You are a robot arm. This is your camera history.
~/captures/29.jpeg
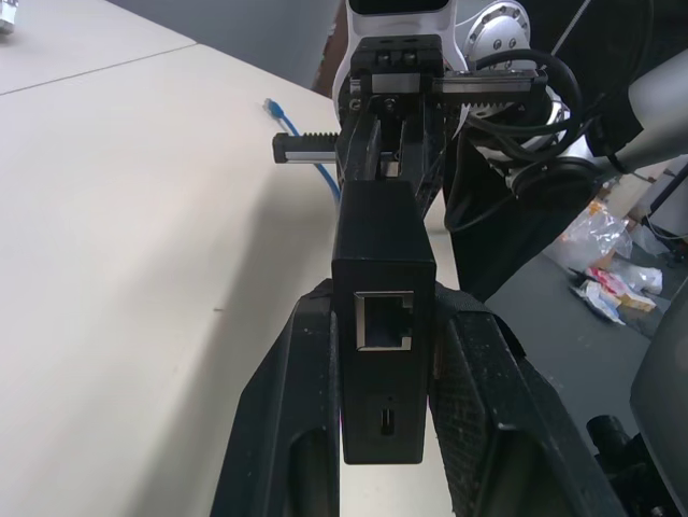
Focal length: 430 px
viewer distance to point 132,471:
6.3 inches
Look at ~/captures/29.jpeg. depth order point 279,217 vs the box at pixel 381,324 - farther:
point 279,217
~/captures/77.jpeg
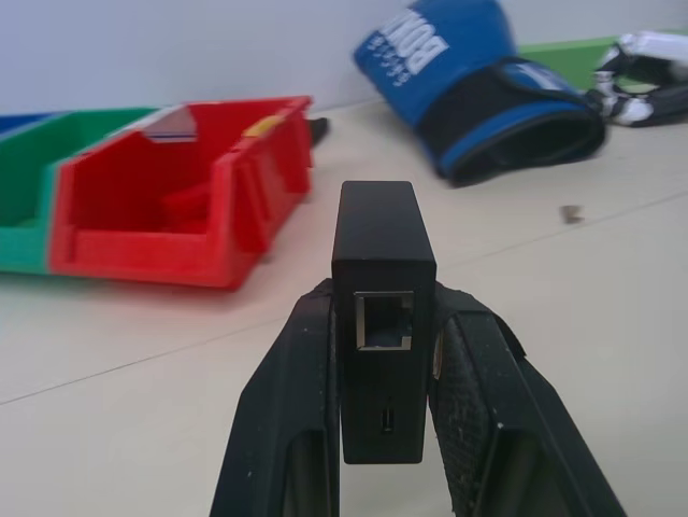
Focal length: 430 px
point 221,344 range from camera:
9.2 inches
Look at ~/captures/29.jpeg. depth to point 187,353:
8.3 inches
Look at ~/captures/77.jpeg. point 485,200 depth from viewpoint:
13.5 inches
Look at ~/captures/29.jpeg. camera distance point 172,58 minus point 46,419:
14.4 inches
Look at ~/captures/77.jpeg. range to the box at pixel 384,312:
3.1 inches
